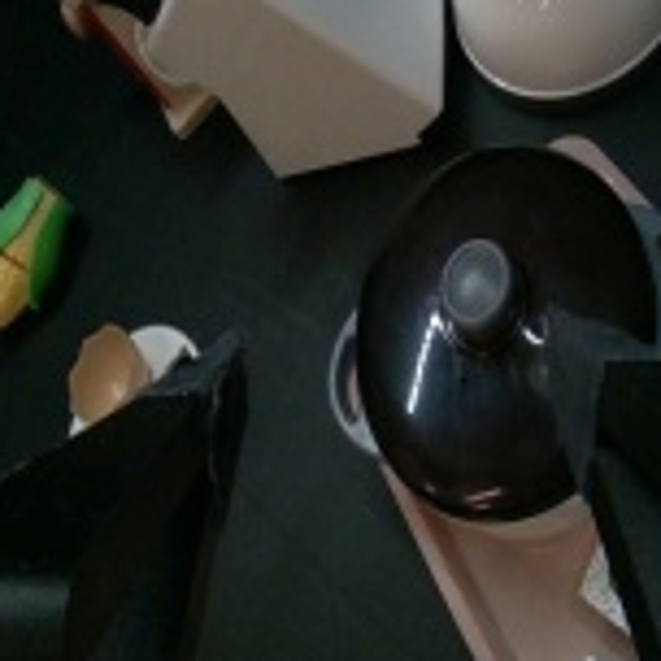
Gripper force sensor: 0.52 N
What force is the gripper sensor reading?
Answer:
The gripper force sensor reads 0.52 N.
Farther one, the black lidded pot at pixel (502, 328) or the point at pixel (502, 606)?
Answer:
The point at pixel (502, 606).
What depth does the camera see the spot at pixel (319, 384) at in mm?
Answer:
About 371 mm.
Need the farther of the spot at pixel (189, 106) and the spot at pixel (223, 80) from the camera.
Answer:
The spot at pixel (189, 106).
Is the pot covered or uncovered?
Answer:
The pot is covered by its lid.
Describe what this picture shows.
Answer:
A gripper is over a dark surface with a pot under a shiny black lid, a pale angular container, part of a white bowl, a green and yellow object, and what looks like a piece of brown eggshell.
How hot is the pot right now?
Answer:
I can't tell the pot's temperature from a photo.
